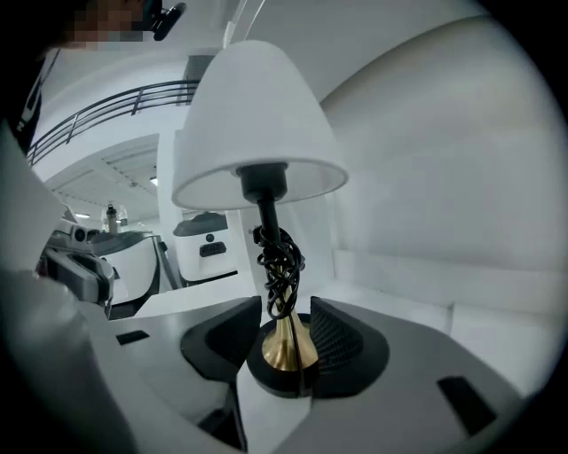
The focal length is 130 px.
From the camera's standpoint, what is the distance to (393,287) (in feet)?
0.68

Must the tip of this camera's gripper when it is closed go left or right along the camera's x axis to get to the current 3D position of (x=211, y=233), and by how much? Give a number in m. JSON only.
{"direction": "left", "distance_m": 0.459}

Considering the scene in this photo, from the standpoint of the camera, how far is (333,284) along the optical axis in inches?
12.56

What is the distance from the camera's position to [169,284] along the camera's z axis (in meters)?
0.82

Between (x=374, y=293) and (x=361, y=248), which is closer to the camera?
(x=374, y=293)

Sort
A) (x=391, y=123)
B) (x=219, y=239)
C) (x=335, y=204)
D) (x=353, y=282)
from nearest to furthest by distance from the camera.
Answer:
(x=391, y=123) < (x=353, y=282) < (x=335, y=204) < (x=219, y=239)

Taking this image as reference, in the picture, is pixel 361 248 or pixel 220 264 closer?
pixel 361 248

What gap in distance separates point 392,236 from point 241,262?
1.548 ft

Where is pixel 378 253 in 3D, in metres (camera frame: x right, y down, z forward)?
(0.209, 0.058, 0.261)

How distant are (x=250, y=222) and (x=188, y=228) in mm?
772

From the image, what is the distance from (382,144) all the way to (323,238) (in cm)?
24.8

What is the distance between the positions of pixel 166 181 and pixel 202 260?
118.8 cm

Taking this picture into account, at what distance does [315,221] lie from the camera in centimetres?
31.6

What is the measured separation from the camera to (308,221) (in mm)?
306

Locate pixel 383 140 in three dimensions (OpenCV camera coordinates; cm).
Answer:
(19.9, -17.5, 20.5)

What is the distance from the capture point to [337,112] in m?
0.27

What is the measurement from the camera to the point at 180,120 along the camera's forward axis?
122.2 centimetres

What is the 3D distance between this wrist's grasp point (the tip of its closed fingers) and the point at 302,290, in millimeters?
211

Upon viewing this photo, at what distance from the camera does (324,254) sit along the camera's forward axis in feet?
1.07

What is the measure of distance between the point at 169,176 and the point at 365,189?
1.84 meters

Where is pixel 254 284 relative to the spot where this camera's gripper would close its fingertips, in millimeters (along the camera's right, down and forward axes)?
(-51, 56, 136)

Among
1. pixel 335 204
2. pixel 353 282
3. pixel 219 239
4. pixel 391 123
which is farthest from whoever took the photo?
pixel 219 239

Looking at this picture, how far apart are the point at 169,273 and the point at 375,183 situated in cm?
143.9

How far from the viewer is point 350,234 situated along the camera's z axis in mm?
325

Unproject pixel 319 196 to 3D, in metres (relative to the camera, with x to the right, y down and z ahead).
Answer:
(0.086, -0.077, 0.324)

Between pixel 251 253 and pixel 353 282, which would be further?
pixel 353 282

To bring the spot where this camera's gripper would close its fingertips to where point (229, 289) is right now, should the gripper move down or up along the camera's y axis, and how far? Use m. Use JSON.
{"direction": "down", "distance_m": 0.140}
